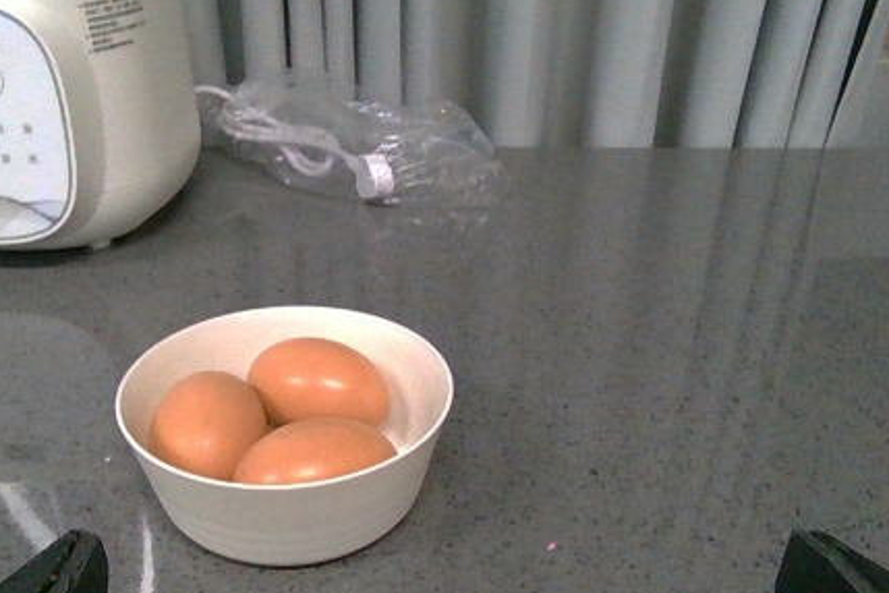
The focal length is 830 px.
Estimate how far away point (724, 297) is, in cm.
46.2
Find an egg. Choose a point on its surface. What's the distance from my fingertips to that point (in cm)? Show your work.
Where the fingertips would meet: at (425, 554), depth ≈ 10.0 cm
Egg: at (305, 378), depth ≈ 31.2 cm
Ahead = object depth - fingertip depth = 31.2 - 10.0 = 21.2 cm
Right of the fingertips ≈ -2.8 cm
Down from the fingertips ≈ -1.9 cm
Distance = sqrt(ahead^2 + right^2 + down^2) = sqrt(21.2^2 + (-2.8)^2 + (-1.9)^2) = 21.5 cm
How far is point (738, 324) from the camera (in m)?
0.431
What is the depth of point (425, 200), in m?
0.591
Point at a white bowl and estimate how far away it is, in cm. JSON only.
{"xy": [305, 523], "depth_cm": 25.7}
